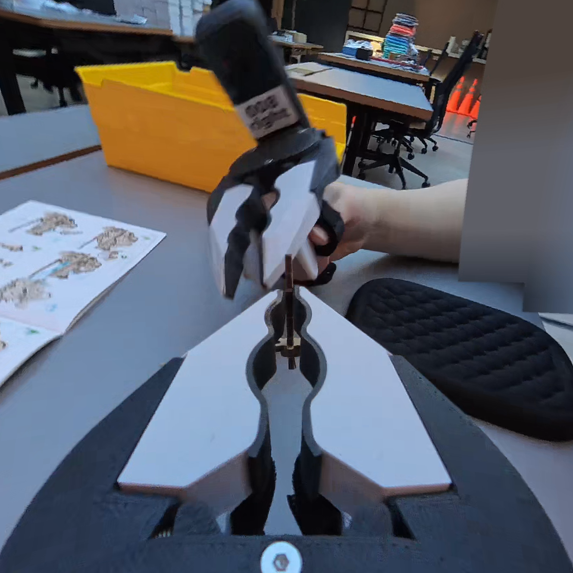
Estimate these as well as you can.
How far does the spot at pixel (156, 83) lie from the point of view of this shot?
55.9 centimeters from the camera.
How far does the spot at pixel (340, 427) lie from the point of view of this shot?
7.2 centimeters from the camera.
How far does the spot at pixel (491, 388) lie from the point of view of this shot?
22.7 centimeters from the camera.
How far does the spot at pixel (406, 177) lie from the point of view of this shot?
332.0 centimeters from the camera.
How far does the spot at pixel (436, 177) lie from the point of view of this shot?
340.0 centimeters from the camera.
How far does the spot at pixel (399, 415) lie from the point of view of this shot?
7.4 centimeters from the camera.
